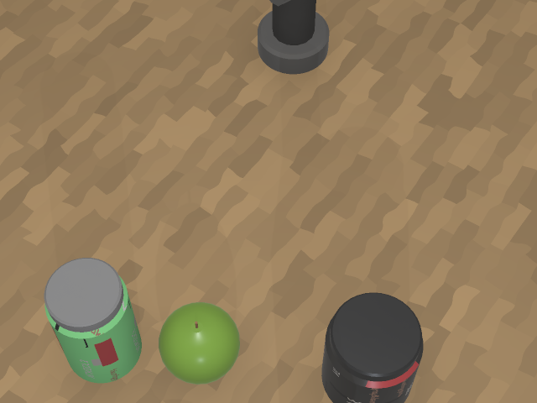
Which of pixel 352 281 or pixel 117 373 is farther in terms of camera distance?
pixel 352 281

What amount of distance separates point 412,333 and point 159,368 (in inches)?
10.22

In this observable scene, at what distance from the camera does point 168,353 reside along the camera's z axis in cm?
88.0

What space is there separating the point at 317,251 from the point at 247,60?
0.278 meters

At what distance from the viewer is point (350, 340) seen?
2.731 feet

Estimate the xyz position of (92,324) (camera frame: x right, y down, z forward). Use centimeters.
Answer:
(-15.3, 10.7, 81.5)

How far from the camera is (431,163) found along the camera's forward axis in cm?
106.2

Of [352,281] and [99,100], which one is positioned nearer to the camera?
[352,281]

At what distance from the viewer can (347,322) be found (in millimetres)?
842

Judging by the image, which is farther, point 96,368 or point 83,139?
point 83,139

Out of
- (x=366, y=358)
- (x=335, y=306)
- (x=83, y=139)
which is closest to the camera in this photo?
(x=366, y=358)

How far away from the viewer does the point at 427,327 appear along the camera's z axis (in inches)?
37.58

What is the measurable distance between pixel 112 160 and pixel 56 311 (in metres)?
0.285

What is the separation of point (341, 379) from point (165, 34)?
0.527 metres

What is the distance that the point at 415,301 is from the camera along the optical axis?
0.970 metres

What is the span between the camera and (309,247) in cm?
100.5

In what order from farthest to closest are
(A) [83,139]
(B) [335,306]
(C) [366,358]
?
(A) [83,139] > (B) [335,306] > (C) [366,358]

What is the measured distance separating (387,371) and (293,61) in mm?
434

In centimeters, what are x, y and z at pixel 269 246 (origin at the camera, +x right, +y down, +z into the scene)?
(0.1, 4.8, 100.5)

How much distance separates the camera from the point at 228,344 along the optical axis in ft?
2.891

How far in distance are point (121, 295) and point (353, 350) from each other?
0.211 meters

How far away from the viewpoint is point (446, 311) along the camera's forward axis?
0.963 m

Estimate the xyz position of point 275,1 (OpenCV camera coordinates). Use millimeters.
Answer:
(8, -222, 1039)
